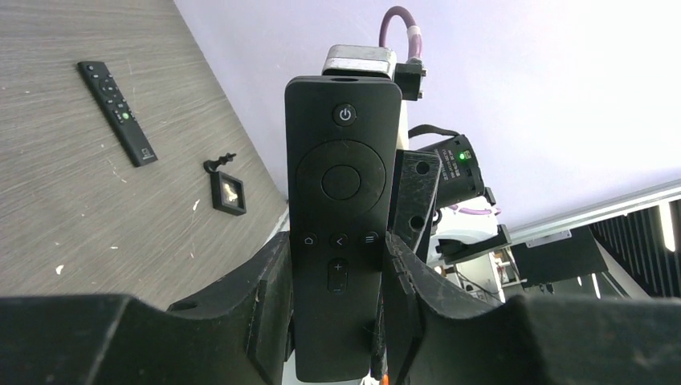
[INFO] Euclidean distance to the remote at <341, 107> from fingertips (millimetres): 60
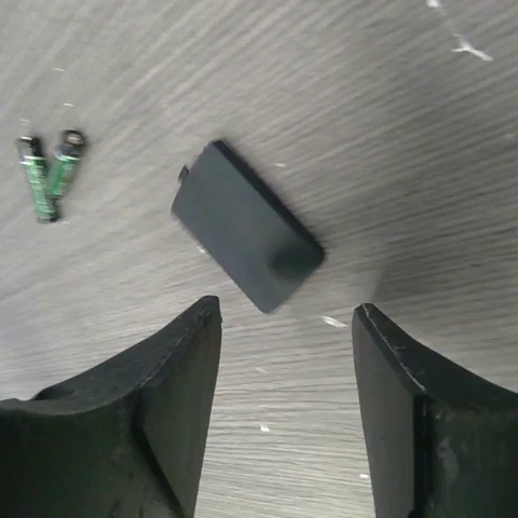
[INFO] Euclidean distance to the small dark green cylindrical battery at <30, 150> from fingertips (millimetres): 166
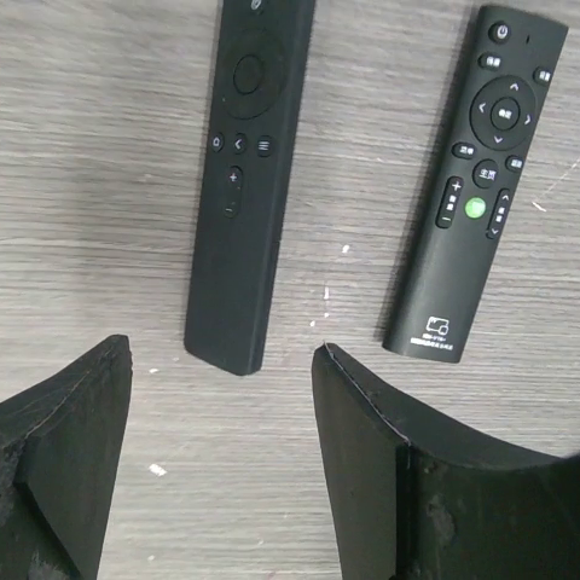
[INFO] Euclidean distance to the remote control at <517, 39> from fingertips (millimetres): 182
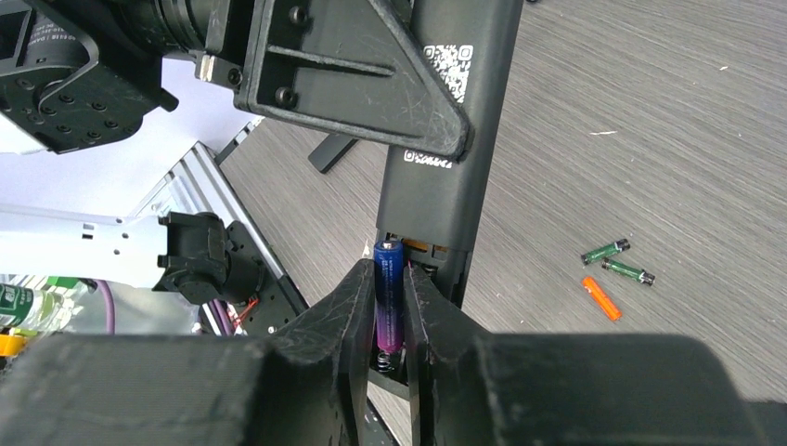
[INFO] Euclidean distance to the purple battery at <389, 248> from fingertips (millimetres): 15
